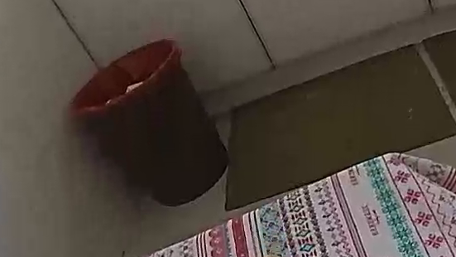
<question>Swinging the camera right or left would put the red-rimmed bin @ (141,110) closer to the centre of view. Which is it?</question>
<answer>left</answer>
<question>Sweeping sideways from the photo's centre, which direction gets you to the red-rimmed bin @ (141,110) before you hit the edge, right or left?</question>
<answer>left</answer>
